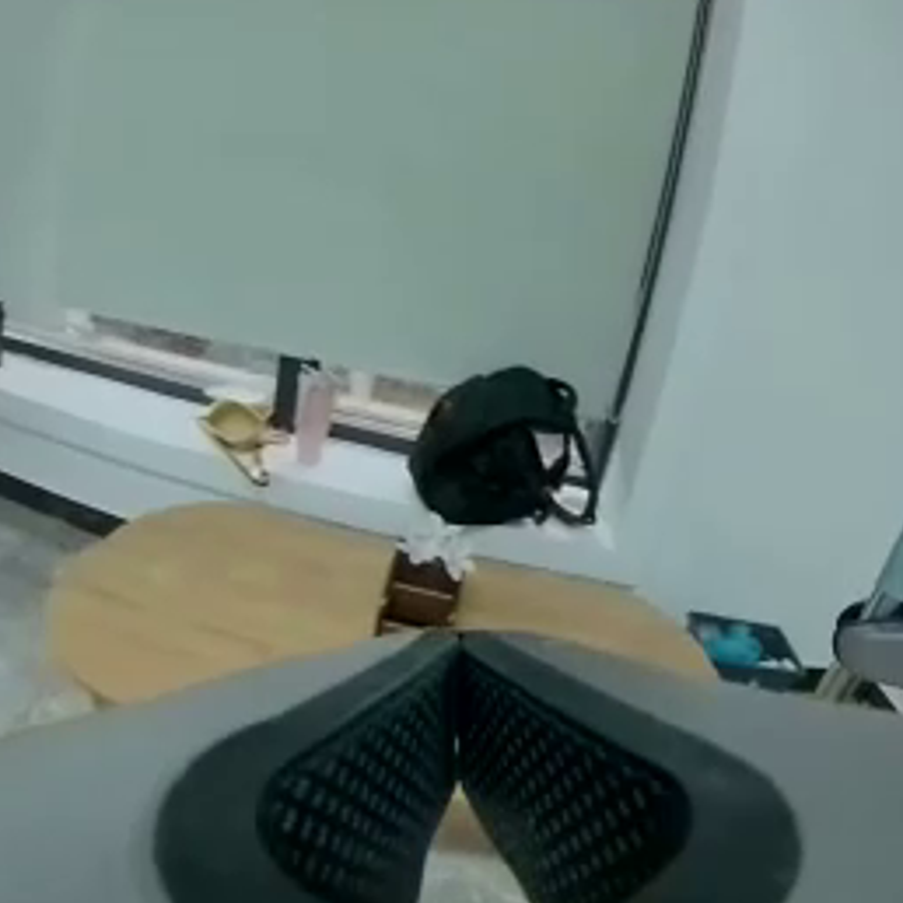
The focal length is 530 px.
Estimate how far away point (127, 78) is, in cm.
127.7
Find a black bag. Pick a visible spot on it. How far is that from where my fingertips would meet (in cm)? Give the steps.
Where the fingertips would meet: pixel (477, 622), depth ≈ 11.0 cm
Black bag: pixel (481, 474), depth ≈ 115.2 cm
Ahead = object depth - fingertip depth = 115.2 - 11.0 = 104.2 cm
Right of the fingertips ≈ 8.1 cm
Down from the fingertips ≈ 15.6 cm
Distance = sqrt(ahead^2 + right^2 + down^2) = sqrt(104.2^2 + 8.1^2 + 15.6^2) = 105.7 cm
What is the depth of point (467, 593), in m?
0.83
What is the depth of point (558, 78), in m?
1.20
